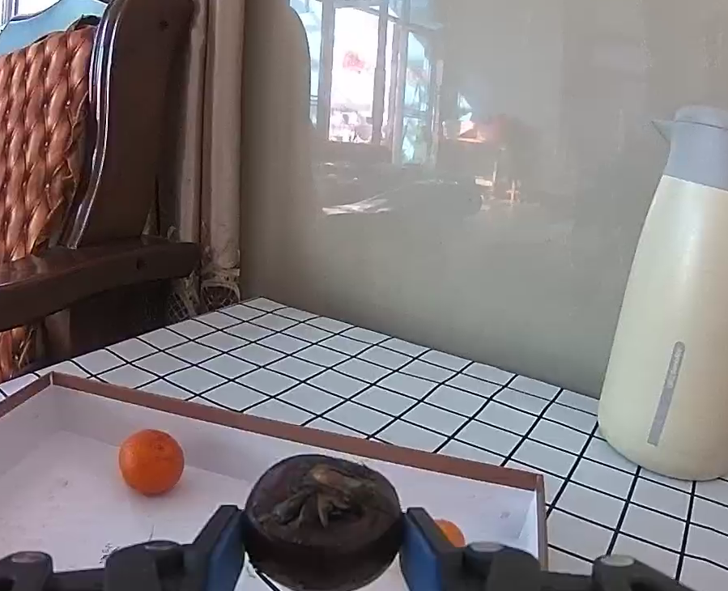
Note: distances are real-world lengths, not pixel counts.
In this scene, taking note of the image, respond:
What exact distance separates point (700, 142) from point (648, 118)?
0.475ft

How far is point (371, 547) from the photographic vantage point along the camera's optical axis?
119mm

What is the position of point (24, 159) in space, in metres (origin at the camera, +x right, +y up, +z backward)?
(-0.440, 0.194, -0.697)

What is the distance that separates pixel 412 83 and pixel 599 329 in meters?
0.33

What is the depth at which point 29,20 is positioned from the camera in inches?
32.39

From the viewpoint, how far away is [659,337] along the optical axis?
40.8 cm

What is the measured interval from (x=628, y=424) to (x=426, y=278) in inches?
11.81

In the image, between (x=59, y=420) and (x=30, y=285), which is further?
(x=30, y=285)

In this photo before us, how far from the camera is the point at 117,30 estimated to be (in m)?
0.62

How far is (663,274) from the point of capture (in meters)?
0.41

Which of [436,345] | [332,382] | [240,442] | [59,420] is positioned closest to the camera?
[240,442]

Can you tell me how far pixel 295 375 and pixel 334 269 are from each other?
0.22m

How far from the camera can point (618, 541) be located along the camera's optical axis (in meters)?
0.34

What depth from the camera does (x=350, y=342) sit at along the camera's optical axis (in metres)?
0.63

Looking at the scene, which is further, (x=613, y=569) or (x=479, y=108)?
(x=479, y=108)

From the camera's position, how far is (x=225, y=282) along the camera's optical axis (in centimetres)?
79.0

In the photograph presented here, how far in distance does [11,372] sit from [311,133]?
1.576ft

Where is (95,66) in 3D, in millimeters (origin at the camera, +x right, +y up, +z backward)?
(-313, 286, -643)

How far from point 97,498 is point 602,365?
0.48 meters

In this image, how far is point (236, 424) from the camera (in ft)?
1.19

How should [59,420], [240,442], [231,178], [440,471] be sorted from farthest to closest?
[231,178] > [59,420] > [240,442] > [440,471]

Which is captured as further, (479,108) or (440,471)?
(479,108)

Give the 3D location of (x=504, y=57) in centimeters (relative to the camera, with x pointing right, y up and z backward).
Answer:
(14.5, 24.7, -58.0)
